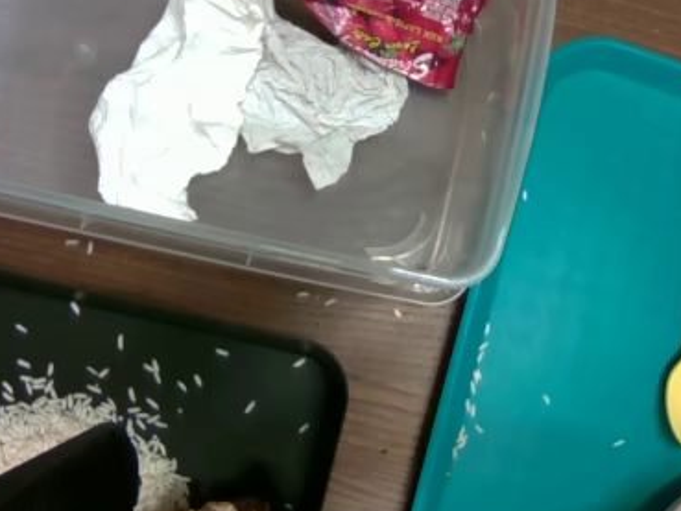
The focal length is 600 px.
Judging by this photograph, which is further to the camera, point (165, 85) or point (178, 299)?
point (178, 299)

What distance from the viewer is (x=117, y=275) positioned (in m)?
0.327

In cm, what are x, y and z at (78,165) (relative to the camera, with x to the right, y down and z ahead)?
(-13.3, -4.7, 32.8)

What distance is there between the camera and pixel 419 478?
306 mm

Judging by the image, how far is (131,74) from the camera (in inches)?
11.96

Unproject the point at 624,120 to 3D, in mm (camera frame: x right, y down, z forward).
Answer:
(169, -80, 336)

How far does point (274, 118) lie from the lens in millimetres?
310

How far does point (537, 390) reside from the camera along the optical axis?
0.317 meters

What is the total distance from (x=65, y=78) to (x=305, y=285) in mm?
165

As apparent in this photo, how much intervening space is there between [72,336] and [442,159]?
211 millimetres

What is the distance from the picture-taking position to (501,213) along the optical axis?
22.6cm

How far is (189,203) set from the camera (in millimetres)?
323

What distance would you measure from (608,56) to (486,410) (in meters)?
0.216

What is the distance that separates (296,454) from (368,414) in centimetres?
4.2

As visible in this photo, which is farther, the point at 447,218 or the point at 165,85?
the point at 447,218

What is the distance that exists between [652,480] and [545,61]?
23.5 cm

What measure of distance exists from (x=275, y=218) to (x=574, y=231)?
167 millimetres

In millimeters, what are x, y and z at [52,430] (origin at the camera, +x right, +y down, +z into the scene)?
(-139, 85, 314)

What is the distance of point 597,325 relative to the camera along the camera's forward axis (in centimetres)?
32.1

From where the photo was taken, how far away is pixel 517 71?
24.6cm

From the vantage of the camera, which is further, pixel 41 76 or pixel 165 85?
pixel 41 76
